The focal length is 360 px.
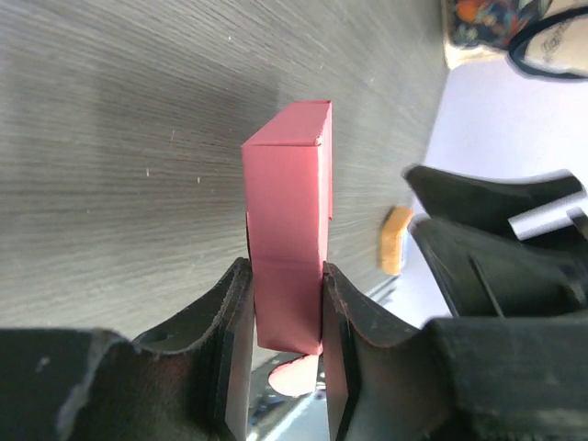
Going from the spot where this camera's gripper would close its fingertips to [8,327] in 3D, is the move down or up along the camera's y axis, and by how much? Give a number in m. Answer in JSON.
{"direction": "down", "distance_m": 0.023}

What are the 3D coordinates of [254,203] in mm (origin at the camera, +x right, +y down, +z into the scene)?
(-13, -6, 116)

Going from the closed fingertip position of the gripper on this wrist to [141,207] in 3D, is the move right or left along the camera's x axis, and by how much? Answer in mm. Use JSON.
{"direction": "left", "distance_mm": 72}

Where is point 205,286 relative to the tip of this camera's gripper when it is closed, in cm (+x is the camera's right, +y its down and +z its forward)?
(-5.5, 2.3, 8.5)

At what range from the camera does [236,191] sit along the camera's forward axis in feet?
0.773

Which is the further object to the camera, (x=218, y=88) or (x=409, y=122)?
(x=409, y=122)

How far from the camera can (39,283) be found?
5.64 inches

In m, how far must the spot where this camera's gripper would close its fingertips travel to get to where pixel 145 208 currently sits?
0.080

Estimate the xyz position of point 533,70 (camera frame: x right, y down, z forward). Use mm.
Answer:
(309, -197, 461)

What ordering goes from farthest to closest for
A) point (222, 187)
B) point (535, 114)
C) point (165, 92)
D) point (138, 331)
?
point (535, 114), point (222, 187), point (138, 331), point (165, 92)

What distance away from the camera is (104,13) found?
13.6 centimetres

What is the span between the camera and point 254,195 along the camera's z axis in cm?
11.5

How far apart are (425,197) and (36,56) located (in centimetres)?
24.5

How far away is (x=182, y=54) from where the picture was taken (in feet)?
0.561

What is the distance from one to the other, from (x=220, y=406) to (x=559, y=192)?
11.00 inches

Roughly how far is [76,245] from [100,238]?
0.011 m

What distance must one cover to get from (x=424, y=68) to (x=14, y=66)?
536mm

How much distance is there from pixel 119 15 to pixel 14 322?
0.420 feet

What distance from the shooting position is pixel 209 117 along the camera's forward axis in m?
0.197

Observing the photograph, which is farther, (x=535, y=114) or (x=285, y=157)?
(x=535, y=114)

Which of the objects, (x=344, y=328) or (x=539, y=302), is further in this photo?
(x=539, y=302)

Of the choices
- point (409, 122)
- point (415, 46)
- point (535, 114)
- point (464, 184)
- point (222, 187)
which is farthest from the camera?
point (535, 114)

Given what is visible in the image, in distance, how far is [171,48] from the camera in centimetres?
16.5

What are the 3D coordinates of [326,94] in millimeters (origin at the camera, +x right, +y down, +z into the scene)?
(27, -107, 301)

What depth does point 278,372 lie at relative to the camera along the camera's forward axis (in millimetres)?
139

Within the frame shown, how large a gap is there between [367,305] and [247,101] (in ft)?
0.545

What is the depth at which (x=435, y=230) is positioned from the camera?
19.9cm
